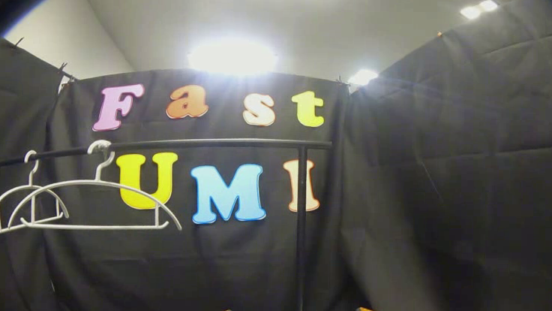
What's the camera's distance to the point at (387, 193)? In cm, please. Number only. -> 93.4
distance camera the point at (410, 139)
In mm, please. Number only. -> 851
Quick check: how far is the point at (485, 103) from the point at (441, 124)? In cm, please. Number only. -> 20.2
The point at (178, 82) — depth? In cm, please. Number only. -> 124.3
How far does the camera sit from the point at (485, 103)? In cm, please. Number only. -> 51.2
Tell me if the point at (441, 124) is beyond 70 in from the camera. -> no
